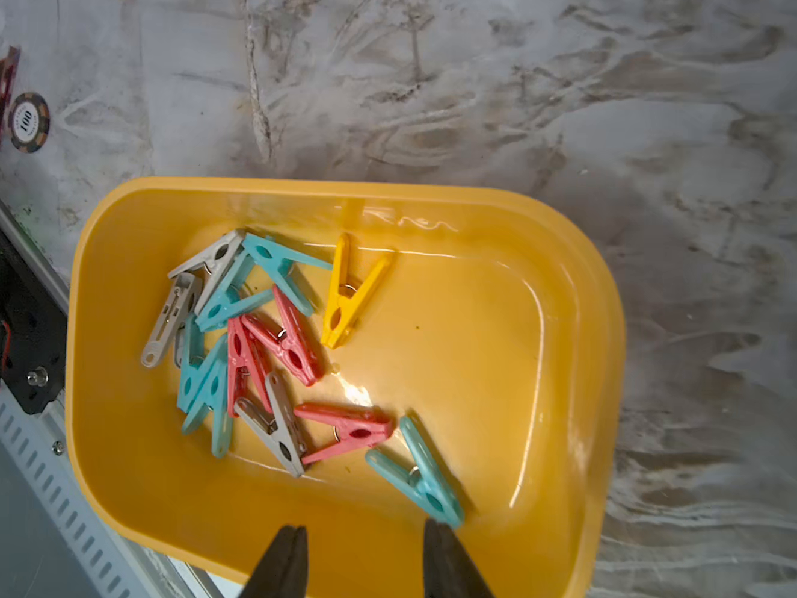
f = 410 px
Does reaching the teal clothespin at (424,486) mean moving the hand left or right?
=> Right.
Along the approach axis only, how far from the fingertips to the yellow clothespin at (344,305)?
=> Around 130 mm.
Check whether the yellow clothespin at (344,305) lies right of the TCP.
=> No.
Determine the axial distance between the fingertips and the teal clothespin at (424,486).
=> Around 86 mm.
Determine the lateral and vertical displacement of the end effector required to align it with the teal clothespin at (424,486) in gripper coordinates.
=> 28 mm right, 77 mm down.
